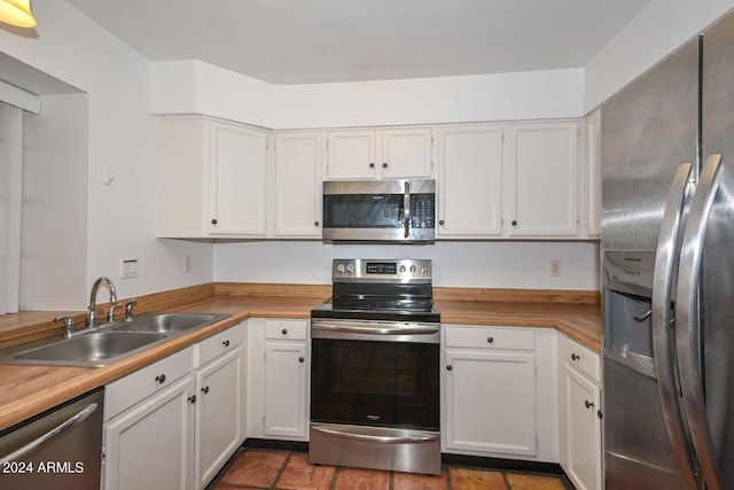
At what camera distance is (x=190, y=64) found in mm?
2232

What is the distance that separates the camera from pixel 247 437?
2262 mm

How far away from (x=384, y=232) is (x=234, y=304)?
1146 mm

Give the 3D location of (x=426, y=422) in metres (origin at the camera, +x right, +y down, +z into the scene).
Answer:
(0.33, 0.99, 2.04)

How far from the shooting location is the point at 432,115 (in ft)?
7.84

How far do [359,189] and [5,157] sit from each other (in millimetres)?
1787

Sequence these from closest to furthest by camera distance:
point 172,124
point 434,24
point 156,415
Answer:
point 156,415, point 434,24, point 172,124

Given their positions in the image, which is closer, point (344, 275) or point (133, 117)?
point (133, 117)

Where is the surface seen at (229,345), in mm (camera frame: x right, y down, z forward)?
(-762, 561, 2043)

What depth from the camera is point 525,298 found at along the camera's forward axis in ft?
8.47

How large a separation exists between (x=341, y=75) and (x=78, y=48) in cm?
136

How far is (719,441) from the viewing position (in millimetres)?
747

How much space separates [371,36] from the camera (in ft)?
6.31

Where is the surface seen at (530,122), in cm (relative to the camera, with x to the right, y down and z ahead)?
(103, -78, 232)

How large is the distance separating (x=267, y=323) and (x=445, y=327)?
107 centimetres

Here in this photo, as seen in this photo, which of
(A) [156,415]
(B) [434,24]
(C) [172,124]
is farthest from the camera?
(C) [172,124]

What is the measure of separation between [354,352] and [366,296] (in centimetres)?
56

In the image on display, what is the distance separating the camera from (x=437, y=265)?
269 centimetres

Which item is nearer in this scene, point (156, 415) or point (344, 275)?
point (156, 415)

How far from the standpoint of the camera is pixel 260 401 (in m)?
2.24

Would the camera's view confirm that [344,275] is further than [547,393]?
Yes

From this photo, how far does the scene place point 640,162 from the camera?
3.26ft

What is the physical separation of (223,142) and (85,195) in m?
0.83
